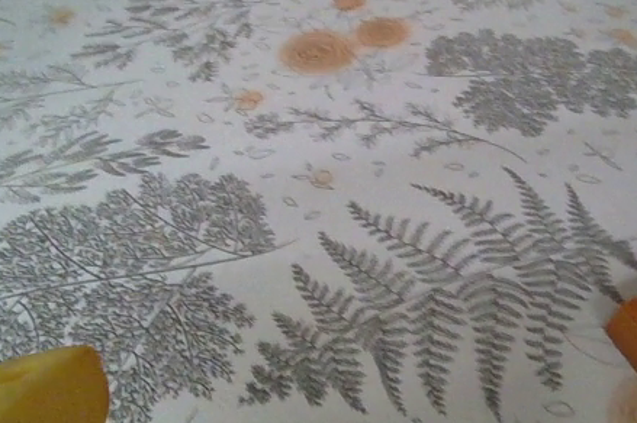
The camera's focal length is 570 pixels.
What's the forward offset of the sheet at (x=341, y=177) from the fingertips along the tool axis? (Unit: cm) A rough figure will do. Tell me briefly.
Looks like 16cm.
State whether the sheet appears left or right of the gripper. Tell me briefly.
It's left for the sheet.
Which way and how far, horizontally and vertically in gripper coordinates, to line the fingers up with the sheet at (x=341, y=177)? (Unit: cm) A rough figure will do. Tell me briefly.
Move 2cm left and 4cm down.
